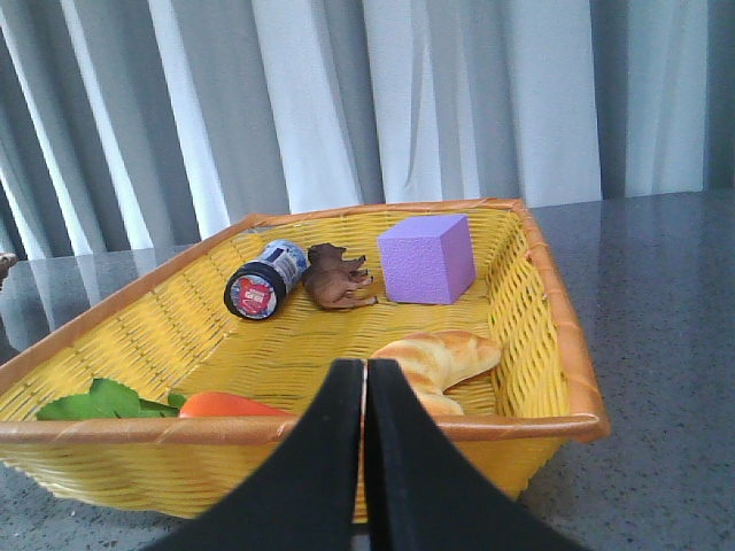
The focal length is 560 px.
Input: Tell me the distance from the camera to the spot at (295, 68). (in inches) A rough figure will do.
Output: 29 inches
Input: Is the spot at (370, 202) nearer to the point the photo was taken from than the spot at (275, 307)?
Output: No
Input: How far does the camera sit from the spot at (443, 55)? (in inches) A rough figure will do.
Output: 28 inches
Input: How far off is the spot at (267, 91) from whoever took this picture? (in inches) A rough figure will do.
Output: 31 inches
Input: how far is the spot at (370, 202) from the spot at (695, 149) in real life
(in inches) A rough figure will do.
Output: 16 inches
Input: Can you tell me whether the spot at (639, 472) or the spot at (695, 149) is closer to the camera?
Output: The spot at (639, 472)
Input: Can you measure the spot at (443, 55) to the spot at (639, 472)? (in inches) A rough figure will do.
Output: 22 inches
